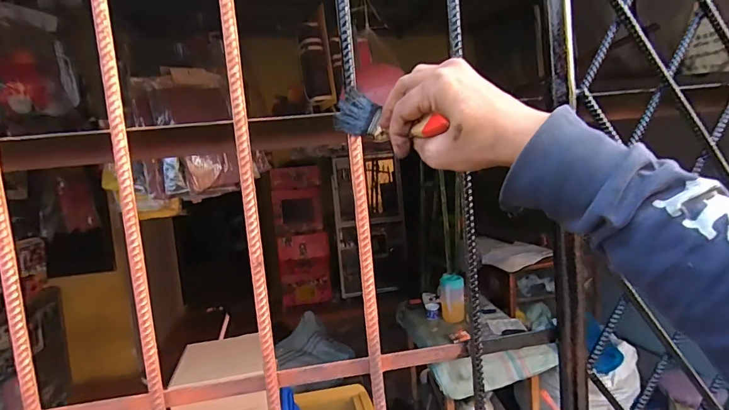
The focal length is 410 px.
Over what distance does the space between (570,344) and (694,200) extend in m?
0.307

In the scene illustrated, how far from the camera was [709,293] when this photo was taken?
0.225 m

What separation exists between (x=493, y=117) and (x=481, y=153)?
0.027 metres

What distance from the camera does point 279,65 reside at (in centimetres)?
242.9

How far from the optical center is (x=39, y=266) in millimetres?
2154

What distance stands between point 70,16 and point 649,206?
7.634 feet

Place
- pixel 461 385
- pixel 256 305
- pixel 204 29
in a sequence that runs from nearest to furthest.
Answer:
1. pixel 256 305
2. pixel 204 29
3. pixel 461 385

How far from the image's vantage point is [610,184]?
0.251 metres

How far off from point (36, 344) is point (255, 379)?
212.1 cm

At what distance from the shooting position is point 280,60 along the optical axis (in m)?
2.414

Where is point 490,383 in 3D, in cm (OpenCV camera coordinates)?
(55.7, 78.8, 182.8)

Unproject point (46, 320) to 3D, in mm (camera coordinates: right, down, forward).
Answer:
(-1550, 563, 2017)

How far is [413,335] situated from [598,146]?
2065 mm

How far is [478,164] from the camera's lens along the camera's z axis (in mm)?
308

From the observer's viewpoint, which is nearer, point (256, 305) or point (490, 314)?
point (256, 305)

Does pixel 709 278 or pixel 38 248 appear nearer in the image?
pixel 709 278

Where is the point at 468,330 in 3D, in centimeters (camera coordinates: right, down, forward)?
(50.4, 61.1, 201.4)

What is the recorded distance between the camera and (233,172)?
1.012 m

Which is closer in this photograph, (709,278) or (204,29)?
(709,278)

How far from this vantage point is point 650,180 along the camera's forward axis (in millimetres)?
244

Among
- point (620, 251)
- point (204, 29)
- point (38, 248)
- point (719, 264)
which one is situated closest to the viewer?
point (719, 264)

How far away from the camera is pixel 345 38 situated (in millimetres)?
436

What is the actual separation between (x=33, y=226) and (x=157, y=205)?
1.188 m
